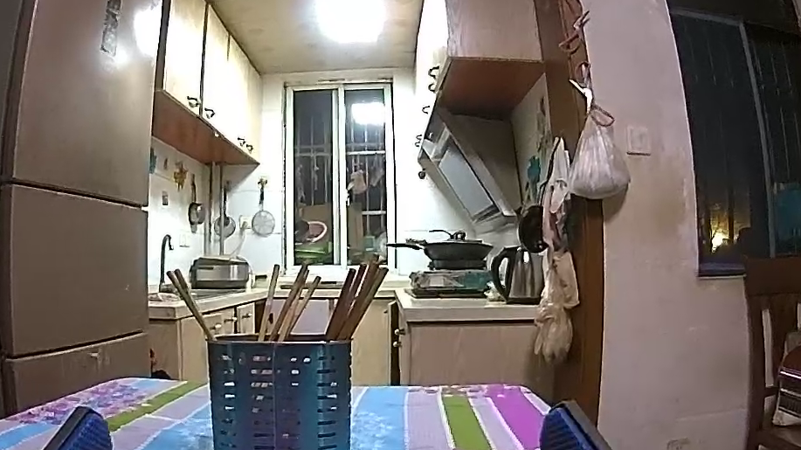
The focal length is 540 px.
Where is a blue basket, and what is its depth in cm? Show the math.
Location: (279, 395)
Edges: (211, 403), (350, 403)
Apparent size = 350 - 211 = 139 px
Physical size ≈ 14.4 cm
Distance = focal length × physical size / apparent size = 540 × 14.4 / 139 = 55.9 cm
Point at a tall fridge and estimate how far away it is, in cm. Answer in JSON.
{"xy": [21, 59], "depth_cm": 95.1}
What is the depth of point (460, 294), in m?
2.305
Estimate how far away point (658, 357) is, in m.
1.399
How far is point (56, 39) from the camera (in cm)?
103.2
